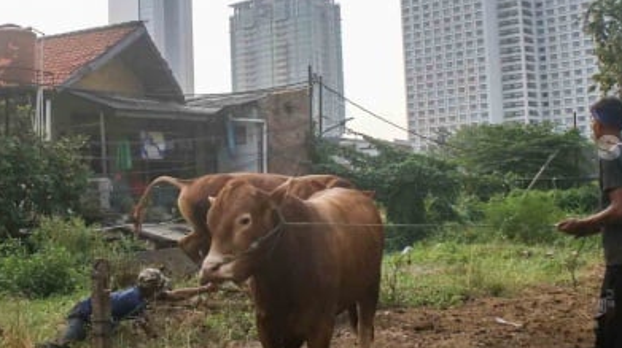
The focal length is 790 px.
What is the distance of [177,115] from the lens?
19.6 m

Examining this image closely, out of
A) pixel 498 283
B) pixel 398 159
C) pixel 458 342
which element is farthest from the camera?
pixel 398 159

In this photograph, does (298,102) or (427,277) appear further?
(298,102)

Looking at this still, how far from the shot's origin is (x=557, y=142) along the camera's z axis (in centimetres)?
2640

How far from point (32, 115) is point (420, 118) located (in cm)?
2246

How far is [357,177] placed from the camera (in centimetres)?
2041

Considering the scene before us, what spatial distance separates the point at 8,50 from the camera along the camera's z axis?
58.5ft

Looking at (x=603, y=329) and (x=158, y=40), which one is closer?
(x=603, y=329)

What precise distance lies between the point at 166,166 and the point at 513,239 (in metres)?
9.27

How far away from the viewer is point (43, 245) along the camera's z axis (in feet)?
42.6

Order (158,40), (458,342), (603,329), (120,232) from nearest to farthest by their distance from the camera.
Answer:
1. (603,329)
2. (458,342)
3. (120,232)
4. (158,40)

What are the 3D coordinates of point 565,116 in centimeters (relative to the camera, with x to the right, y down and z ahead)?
(1175, -264, 3618)

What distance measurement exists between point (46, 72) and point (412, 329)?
13.7 meters

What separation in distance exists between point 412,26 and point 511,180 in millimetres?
12893

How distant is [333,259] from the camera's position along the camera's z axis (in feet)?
15.8

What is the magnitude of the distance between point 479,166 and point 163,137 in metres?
11.6

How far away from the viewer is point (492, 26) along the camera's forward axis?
3404cm

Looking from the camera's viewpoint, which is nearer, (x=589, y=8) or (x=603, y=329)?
(x=603, y=329)

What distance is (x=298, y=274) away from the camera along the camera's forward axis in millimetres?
4543

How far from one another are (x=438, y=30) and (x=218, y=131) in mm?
16127

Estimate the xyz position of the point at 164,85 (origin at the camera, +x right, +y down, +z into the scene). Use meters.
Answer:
(-4.02, -2.46, 21.89)

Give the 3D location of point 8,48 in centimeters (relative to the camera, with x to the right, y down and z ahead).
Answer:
(-674, -281, 1783)

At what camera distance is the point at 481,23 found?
33.7 m
